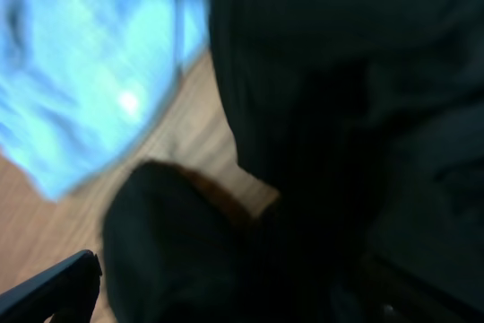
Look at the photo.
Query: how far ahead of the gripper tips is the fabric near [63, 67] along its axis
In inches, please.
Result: ~3.7 in.
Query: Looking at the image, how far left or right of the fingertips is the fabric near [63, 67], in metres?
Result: 0.091 m to the left.
